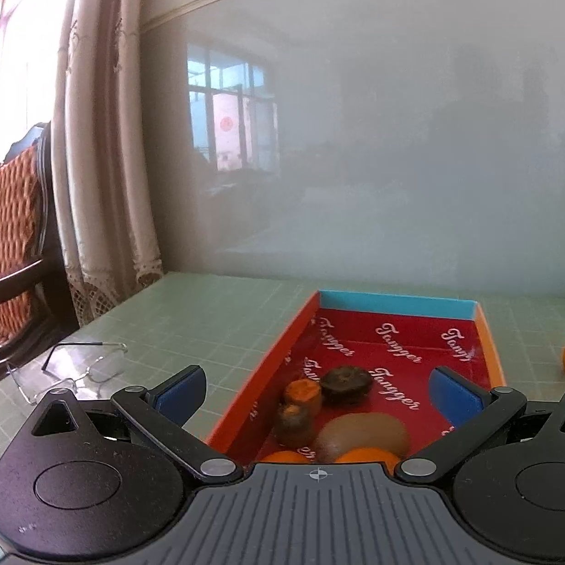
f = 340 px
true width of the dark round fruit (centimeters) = 4.2
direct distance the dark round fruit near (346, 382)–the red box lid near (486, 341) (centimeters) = 12.2
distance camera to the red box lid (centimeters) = 26.1
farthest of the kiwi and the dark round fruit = dark round fruit
